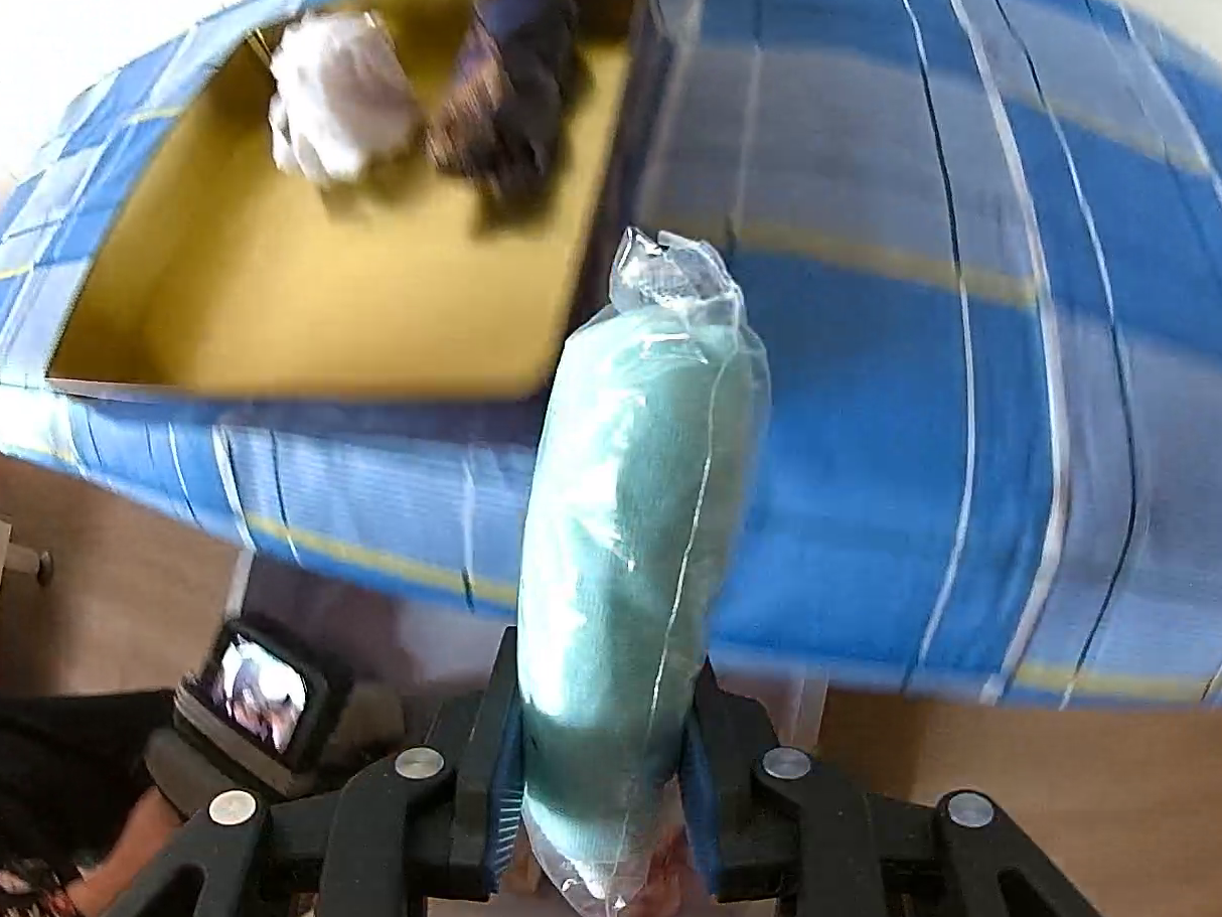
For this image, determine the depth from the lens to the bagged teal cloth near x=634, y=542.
8.4cm.
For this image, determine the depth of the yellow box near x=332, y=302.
25.9cm.
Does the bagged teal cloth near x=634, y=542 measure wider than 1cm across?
Yes.
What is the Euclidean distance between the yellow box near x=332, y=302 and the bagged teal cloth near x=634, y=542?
23.6cm.
